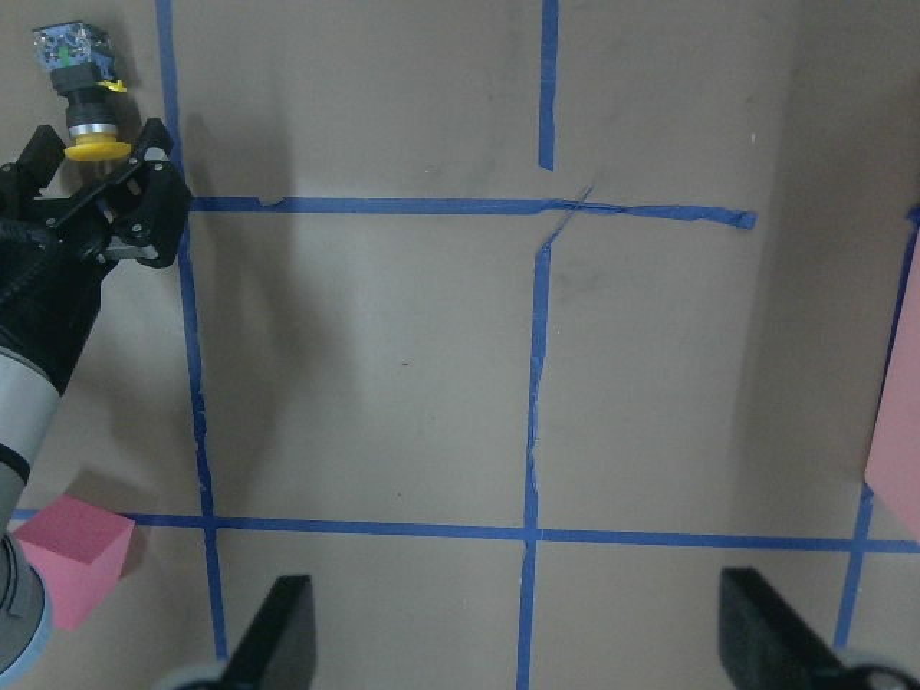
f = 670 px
Q: What direction, left or right, puts the gripper in line with the pink cube seen at column 75, row 542?
A: Left
Q: Teleop check — nudging the hand 8 inches forward, would it still be short of the pink cube seen at column 75, row 542? Yes or no?
A: Yes
